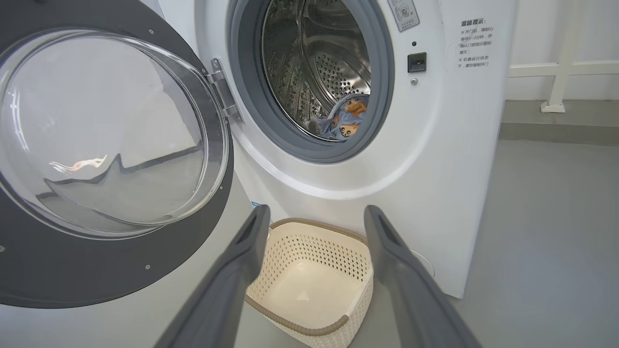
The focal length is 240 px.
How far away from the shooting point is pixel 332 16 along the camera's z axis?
0.571 m

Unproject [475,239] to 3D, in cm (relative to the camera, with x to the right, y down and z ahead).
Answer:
(24.9, 9.9, 34.8)

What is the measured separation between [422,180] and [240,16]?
1.264 feet

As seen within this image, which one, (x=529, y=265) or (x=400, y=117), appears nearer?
(x=400, y=117)

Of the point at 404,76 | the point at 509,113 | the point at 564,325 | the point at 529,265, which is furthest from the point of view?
the point at 509,113

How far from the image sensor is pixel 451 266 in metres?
0.401

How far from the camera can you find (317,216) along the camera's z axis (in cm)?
54.9

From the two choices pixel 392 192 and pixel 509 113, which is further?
pixel 509 113

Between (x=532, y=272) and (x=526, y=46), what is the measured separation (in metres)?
0.772

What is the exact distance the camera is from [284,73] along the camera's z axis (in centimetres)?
60.2

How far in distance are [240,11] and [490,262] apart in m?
0.688

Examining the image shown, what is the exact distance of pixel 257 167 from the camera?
57.9cm

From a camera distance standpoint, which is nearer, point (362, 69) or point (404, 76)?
point (404, 76)

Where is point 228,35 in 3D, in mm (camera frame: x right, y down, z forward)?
(-150, -252, 424)

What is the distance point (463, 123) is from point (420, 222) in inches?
7.19

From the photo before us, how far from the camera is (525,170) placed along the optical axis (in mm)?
701

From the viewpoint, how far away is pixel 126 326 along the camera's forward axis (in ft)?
1.916

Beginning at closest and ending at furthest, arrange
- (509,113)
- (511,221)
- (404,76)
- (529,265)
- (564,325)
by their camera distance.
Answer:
(404,76) < (564,325) < (529,265) < (511,221) < (509,113)

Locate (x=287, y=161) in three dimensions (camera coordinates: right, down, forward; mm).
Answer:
(-51, -27, 529)

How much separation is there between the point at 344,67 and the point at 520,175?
618mm

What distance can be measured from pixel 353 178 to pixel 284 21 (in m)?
0.408

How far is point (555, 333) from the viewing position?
0.366m

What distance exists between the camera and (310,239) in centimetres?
58.5
